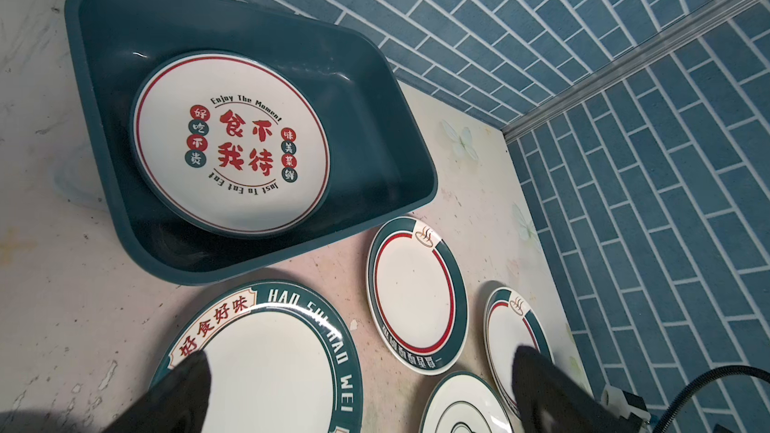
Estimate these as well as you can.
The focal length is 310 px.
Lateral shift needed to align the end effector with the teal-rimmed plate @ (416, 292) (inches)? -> Best guess: 3.1in to the right.
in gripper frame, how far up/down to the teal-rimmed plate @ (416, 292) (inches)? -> Go 8.6in down.
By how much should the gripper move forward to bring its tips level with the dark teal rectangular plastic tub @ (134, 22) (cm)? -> Approx. 25.2cm.
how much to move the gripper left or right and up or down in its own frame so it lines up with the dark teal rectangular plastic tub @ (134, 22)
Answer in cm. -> You'd move 20.0cm to the left and 8.4cm up.
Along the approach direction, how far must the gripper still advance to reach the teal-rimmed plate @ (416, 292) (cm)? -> 24.6cm.
